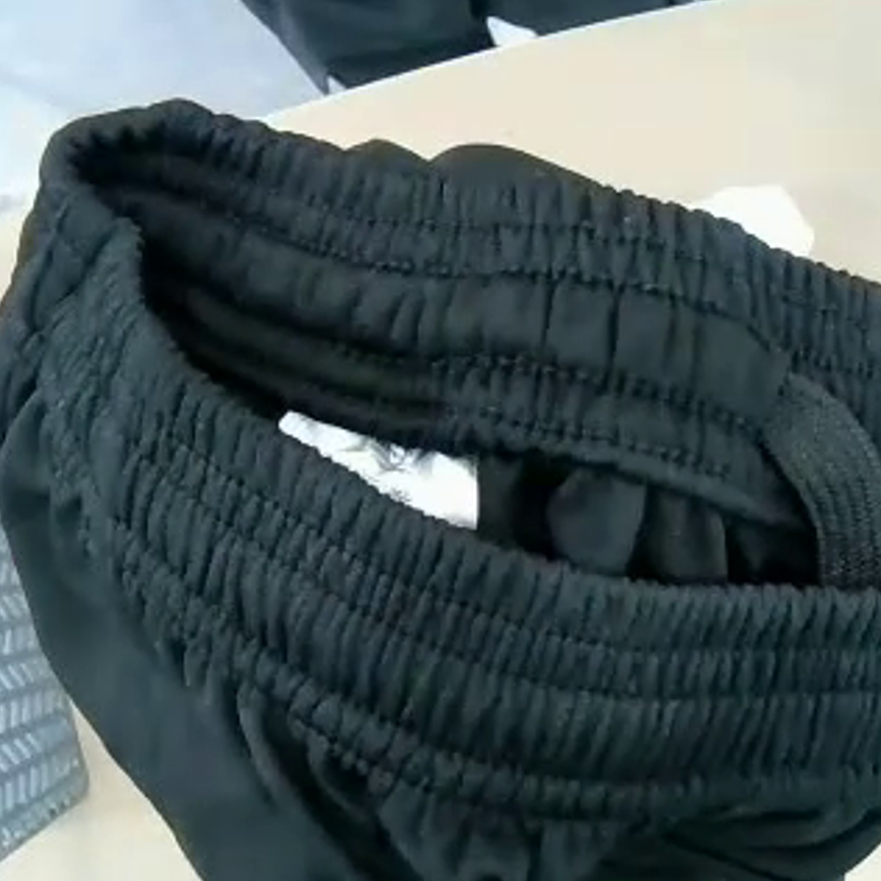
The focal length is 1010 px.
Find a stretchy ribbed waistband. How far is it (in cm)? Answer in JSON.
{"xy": [492, 642], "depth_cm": 10.5}
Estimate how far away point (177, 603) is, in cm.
10.9
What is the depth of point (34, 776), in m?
0.46
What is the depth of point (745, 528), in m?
0.11
